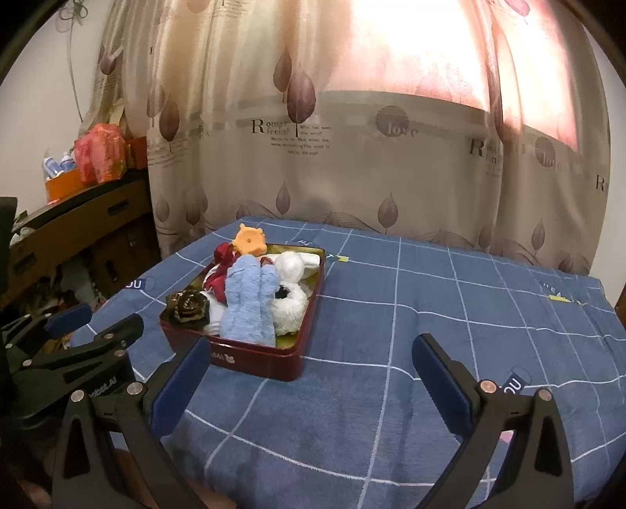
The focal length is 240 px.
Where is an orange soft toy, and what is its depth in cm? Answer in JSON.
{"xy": [249, 241], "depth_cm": 35.2}
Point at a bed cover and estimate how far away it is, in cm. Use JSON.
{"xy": [357, 434], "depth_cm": 17.5}
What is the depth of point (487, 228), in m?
0.467
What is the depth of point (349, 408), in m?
0.199
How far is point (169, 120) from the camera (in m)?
0.542
